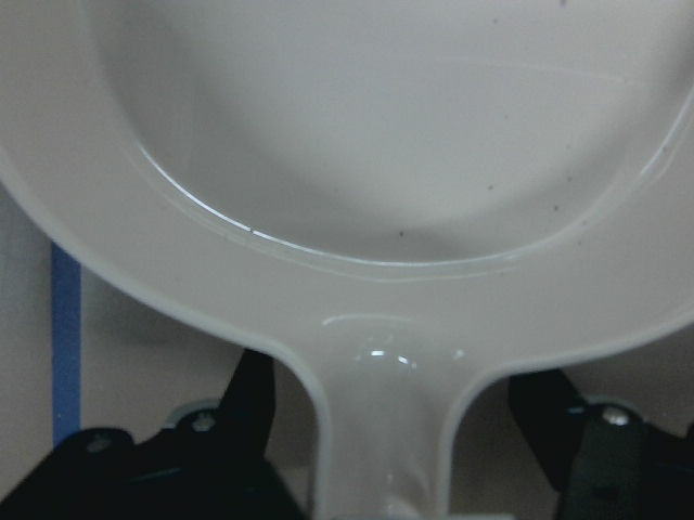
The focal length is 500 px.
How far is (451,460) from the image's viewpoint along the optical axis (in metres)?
0.173

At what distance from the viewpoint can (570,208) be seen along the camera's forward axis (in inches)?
6.46

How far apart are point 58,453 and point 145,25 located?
12.0 cm

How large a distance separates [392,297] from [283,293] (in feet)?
0.102

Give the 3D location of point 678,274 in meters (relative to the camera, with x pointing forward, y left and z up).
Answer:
(0.146, -0.095, -0.005)

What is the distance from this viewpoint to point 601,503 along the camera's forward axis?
0.269ft

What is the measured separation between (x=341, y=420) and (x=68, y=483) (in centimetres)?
5.3

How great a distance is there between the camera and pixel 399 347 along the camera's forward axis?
0.127 meters

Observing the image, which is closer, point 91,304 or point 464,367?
point 464,367

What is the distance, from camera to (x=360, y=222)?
0.161 metres

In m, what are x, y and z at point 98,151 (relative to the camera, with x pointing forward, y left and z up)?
(0.147, 0.074, 0.032)

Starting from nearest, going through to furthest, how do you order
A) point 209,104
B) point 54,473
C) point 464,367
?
point 54,473 < point 464,367 < point 209,104

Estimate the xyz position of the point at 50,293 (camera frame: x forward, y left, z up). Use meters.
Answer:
(0.166, 0.100, -0.011)

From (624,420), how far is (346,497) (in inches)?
2.27

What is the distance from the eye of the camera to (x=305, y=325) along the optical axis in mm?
133

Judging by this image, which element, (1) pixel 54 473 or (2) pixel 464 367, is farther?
(2) pixel 464 367

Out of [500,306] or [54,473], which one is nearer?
[54,473]

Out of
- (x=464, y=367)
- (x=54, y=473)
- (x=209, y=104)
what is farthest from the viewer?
(x=209, y=104)

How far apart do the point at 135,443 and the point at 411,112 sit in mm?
117

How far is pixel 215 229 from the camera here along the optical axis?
0.518ft

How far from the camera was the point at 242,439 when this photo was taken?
9.8 centimetres

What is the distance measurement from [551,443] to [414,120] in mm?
98

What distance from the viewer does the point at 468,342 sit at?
13.1 centimetres
